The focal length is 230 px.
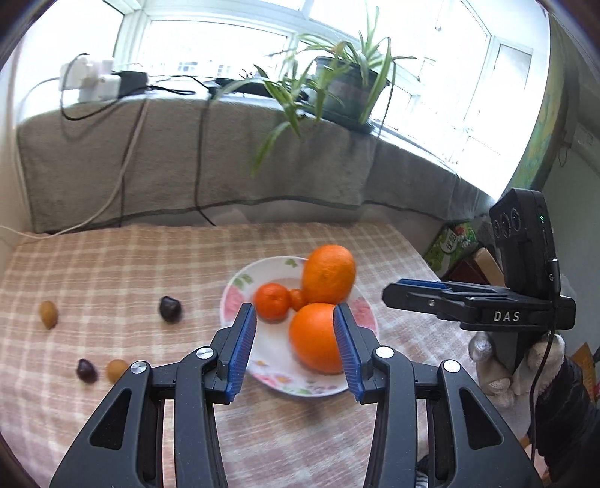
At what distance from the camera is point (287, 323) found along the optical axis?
0.26 meters

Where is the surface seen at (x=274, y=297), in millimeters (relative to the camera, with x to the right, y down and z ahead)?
(-22, 50, 242)

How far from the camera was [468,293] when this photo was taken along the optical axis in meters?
0.12

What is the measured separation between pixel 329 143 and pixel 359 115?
3.01 inches

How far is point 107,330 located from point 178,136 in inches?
10.39

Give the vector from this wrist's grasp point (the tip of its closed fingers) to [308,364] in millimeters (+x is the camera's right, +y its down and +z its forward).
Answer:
(12, 76, 73)

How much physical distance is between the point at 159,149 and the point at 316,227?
12.18 inches

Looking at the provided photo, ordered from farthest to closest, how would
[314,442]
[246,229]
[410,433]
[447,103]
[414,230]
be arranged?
[447,103] → [414,230] → [246,229] → [314,442] → [410,433]

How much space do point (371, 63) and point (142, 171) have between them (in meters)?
0.42

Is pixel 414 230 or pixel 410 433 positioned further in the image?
pixel 414 230

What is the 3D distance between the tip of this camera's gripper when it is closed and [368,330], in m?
0.05

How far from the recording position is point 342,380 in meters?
0.20

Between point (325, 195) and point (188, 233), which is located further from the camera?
point (325, 195)

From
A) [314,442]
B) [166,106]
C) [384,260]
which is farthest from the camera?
[384,260]

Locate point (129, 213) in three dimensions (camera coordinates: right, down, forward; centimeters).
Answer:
(-26.8, -5.8, 30.0)

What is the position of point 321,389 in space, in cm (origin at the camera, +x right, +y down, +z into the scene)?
(2.4, 12.8, 18.3)

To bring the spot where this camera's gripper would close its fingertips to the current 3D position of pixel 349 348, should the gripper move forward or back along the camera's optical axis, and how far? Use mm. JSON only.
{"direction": "back", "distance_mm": 45}

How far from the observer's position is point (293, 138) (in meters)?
0.34

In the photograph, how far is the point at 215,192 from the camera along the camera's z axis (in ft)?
1.14

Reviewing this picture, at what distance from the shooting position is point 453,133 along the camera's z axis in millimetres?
1448

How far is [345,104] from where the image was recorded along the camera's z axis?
0.34 m

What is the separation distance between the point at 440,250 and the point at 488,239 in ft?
1.47

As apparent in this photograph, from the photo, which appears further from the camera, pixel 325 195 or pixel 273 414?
pixel 325 195

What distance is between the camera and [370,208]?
52.3 cm

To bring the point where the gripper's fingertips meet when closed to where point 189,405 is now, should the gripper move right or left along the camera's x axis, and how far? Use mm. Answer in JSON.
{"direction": "left", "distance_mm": 31}

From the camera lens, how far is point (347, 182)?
15.76 inches

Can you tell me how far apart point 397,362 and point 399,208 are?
1.809 ft
